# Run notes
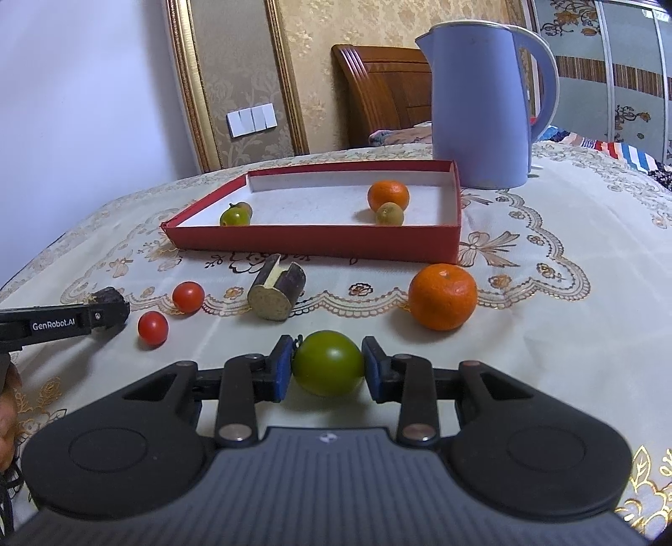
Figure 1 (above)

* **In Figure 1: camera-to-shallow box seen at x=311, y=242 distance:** 276 mm.
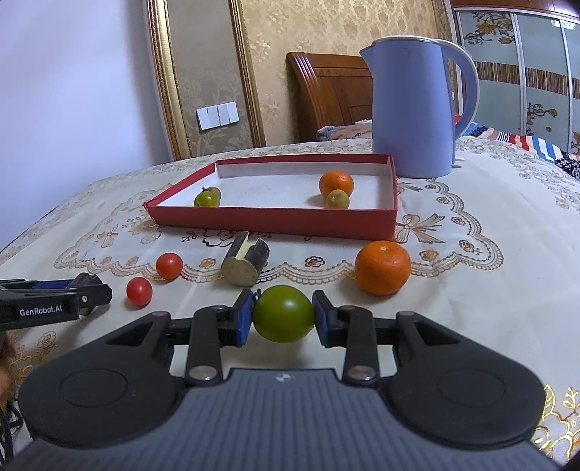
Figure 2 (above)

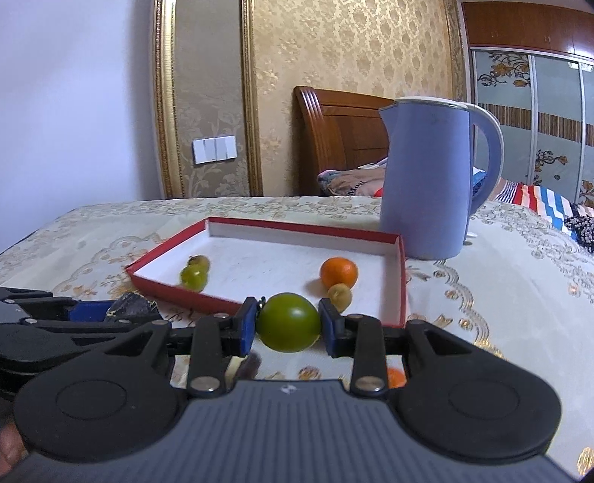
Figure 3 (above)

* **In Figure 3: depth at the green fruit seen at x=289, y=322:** 124 mm.
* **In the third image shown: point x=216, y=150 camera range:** 1020 mm.
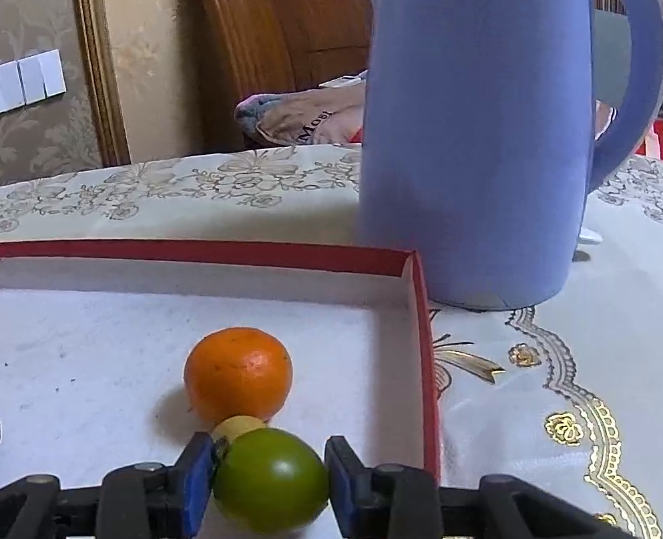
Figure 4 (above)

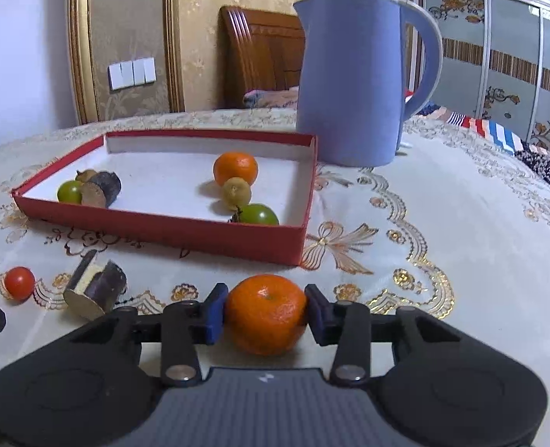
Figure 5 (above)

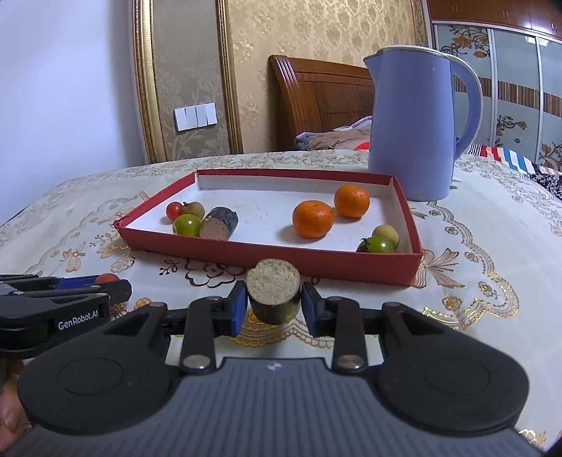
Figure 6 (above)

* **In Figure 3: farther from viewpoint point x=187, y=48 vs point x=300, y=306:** Point x=187, y=48.
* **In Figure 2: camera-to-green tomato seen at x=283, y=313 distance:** 123 mm.
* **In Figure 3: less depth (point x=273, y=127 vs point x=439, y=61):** Point x=273, y=127.
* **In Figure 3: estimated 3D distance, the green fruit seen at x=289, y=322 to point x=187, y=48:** 1100 mm.
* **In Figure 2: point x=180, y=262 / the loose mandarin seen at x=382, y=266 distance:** 186 mm.
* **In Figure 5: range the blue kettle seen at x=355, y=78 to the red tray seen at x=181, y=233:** 269 mm.
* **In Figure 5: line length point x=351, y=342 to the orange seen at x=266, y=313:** 53 mm.
